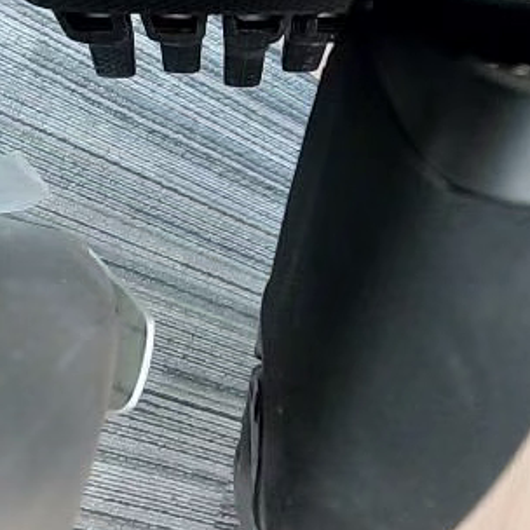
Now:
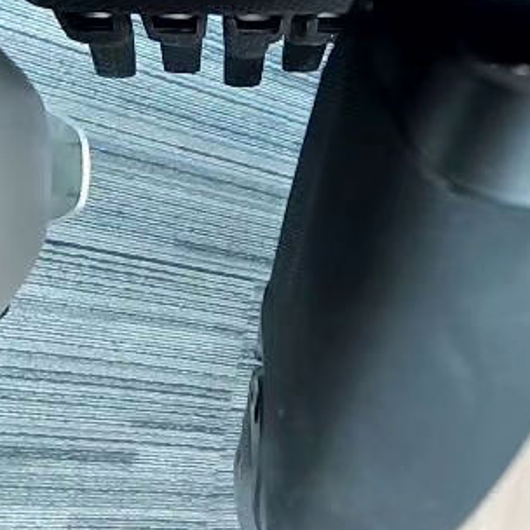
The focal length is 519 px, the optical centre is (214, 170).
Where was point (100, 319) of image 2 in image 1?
hidden
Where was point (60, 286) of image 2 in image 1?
hidden
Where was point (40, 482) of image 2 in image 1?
out of view
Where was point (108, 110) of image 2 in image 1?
[111, 219]
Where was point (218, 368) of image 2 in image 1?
[189, 528]
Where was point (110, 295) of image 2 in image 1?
hidden
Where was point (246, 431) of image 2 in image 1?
on the gripper
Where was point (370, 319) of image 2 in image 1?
on the gripper
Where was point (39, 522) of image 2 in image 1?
out of view
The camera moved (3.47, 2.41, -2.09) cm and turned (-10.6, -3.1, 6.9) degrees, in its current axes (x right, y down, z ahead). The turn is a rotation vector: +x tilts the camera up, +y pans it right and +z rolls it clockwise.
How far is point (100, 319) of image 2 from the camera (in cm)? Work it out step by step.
In image 1: hidden, so can't triangulate
Depth ≈ 50.4 cm
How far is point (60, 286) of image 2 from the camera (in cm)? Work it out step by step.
In image 1: hidden, so can't triangulate
Depth ≈ 49.0 cm
